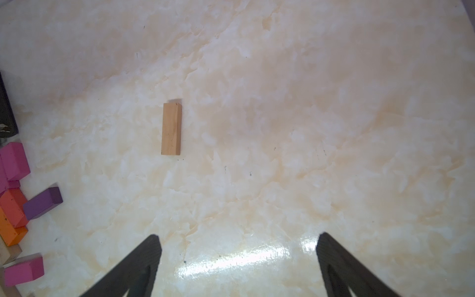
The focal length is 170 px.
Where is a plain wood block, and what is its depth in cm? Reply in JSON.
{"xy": [172, 108], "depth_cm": 25.6}
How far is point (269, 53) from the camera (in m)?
0.25
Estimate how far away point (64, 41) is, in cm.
31.7
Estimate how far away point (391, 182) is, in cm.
21.3
